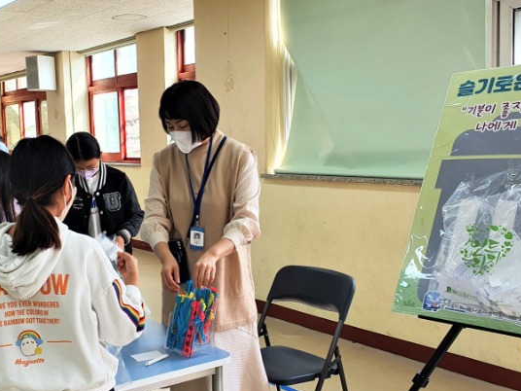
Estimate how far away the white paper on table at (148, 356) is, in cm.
196.9
